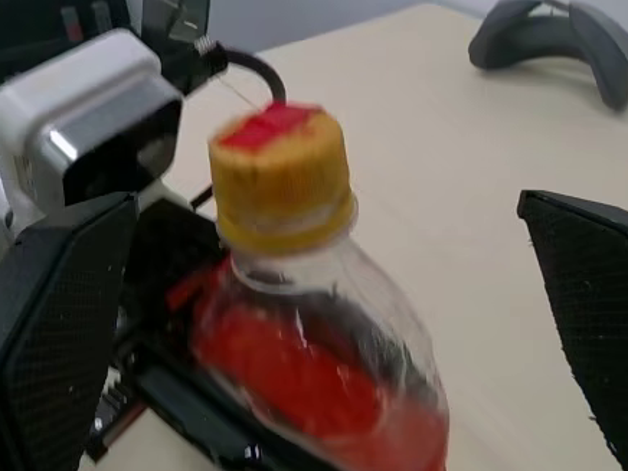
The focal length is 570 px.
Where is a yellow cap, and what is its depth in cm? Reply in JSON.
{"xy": [277, 162], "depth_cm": 11.4}
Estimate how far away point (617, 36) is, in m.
0.501
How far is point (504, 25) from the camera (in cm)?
57.6
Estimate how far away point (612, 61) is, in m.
0.498
